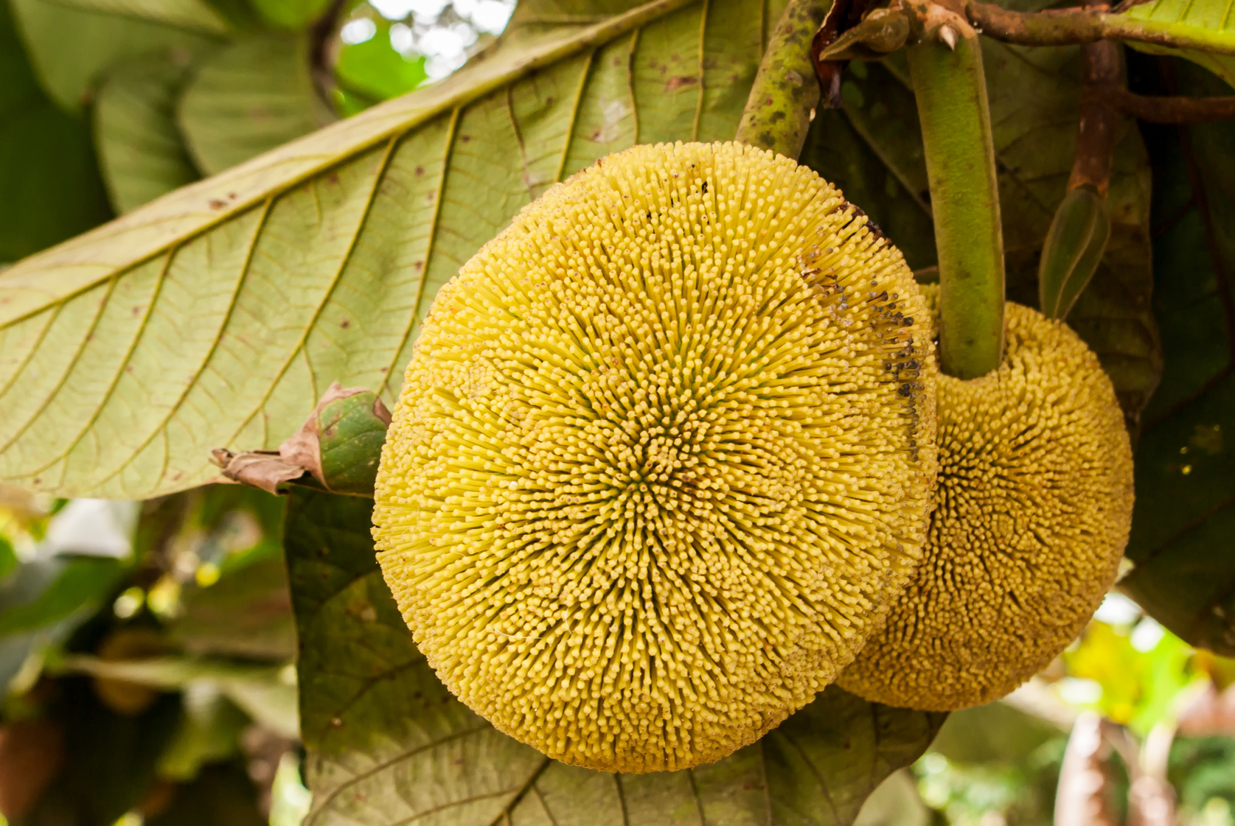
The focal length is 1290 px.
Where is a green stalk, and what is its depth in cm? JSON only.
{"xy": [961, 195], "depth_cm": 23.6}
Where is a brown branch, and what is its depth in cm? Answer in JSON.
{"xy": [1097, 117], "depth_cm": 27.8}
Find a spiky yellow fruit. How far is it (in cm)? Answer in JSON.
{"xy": [660, 459], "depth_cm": 20.6}
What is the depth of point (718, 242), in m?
0.213
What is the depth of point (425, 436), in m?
0.215
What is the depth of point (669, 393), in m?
0.208
